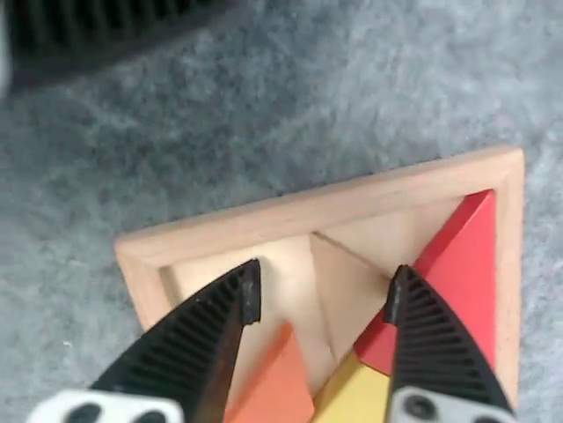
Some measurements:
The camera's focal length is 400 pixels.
Straight-line distance, pixel <526, 404> to the square wooden tray at pixel <318, 201>: 5.2 in.
The red triangle at pixel <462, 256> is at a depth of 5.0 in.
From where the picture was taken, the square wooden tray at pixel <318, 201> is about 4.6 in away.
The estimated depth of pixel <148, 322> from the camera is 4.6 in.
In this photo, of the pale wooden triangle at pixel <348, 294> and pixel <117, 198>, the one closer to the camera is pixel <117, 198>.
Between pixel <34, 255> and pixel <530, 382>, the one that lies farther from the camera is pixel <530, 382>.
